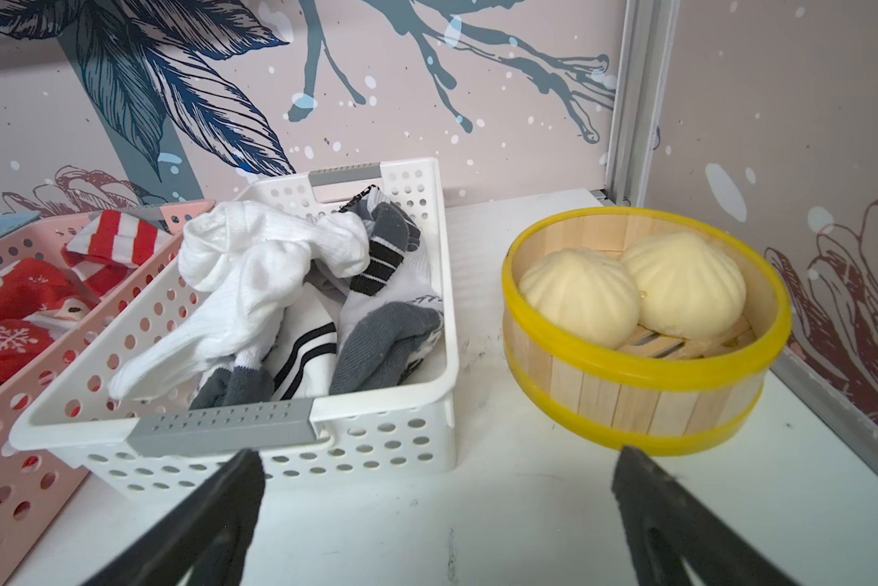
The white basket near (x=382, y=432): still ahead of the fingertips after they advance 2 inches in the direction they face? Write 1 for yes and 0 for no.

1

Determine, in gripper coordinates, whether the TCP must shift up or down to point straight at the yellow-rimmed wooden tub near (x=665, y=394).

Down.

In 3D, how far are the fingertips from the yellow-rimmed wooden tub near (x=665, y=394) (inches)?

Approx. 5.5 inches.

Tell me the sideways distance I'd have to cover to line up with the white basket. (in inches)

1.1 inches to the left.

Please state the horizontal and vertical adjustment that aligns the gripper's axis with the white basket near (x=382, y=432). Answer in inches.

1.1 inches to the left, 2.4 inches down.

